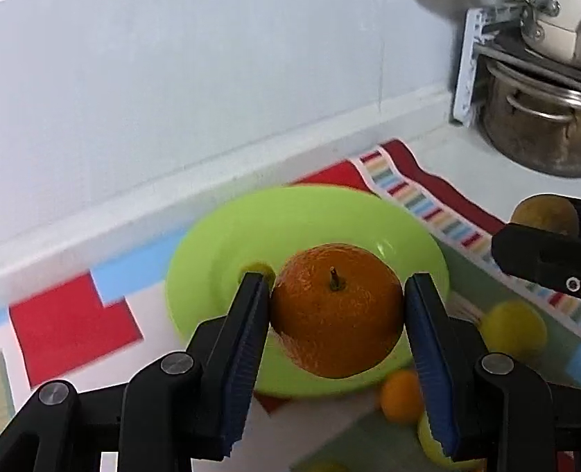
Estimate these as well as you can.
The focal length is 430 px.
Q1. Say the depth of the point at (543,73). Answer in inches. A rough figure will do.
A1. It's roughly 15 inches from the lens.

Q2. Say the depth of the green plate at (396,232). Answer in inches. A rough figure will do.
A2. It's roughly 14 inches from the lens.

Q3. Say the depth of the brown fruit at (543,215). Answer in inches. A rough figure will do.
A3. It's roughly 5 inches from the lens.

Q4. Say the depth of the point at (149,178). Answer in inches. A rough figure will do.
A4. It's roughly 14 inches from the lens.

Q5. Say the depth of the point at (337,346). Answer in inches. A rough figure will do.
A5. It's roughly 4 inches from the lens.

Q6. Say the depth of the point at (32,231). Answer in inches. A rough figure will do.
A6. It's roughly 13 inches from the lens.

